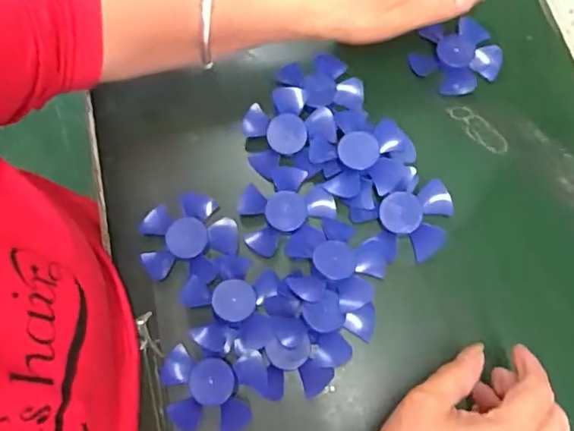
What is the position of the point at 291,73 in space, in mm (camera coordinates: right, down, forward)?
(3, -116, 446)

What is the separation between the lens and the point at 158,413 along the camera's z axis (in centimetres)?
37.3

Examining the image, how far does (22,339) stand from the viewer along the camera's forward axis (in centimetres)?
26.7

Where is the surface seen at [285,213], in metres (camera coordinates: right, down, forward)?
(-0.001, -0.001, 0.406)

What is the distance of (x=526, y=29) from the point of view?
0.458 meters

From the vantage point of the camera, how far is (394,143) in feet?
1.361

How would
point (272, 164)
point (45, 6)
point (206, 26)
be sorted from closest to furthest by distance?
point (45, 6) → point (206, 26) → point (272, 164)

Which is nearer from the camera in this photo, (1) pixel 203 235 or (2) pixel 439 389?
(2) pixel 439 389

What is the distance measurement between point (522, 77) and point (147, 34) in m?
0.298

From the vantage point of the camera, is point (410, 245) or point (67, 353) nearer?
point (67, 353)

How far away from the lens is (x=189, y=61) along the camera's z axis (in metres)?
0.414

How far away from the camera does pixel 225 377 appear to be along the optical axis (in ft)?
1.208

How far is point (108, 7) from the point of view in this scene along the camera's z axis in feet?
1.225

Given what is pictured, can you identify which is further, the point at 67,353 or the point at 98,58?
the point at 98,58

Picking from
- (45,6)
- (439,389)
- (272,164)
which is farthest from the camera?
(272,164)

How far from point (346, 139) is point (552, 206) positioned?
164mm

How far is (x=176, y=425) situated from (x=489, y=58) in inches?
14.43

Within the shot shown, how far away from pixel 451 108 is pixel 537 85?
0.241 ft

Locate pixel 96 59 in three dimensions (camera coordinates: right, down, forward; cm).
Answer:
(-13.4, -11.0, 38.1)

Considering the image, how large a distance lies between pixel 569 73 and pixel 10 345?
0.445 m

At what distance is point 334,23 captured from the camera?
39.0 cm

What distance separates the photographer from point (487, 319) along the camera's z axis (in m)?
0.393

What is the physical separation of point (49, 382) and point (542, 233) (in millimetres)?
346
